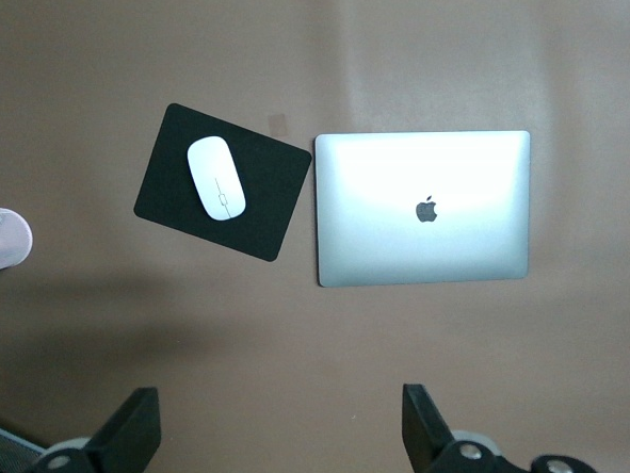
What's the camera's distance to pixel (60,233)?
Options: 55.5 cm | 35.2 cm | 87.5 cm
55.5 cm
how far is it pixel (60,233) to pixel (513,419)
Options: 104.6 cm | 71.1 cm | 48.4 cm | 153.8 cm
71.1 cm
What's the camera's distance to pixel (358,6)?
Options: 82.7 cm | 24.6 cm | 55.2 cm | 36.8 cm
55.2 cm
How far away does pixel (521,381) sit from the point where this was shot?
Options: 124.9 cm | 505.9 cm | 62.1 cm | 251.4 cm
62.1 cm
